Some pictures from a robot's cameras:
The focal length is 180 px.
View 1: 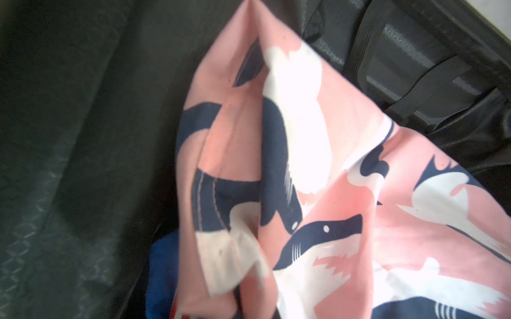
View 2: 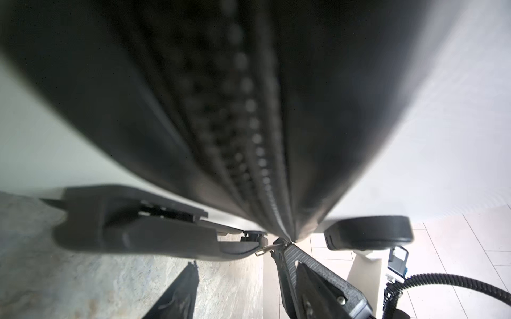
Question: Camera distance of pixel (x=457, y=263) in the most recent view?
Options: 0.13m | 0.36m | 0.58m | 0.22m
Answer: 0.58m

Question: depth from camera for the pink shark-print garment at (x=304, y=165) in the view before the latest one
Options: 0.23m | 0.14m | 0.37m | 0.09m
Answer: 0.09m

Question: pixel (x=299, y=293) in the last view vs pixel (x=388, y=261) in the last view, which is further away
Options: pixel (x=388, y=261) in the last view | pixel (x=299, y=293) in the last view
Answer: pixel (x=388, y=261) in the last view

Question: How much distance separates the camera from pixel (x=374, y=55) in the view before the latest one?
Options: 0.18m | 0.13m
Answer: 0.18m

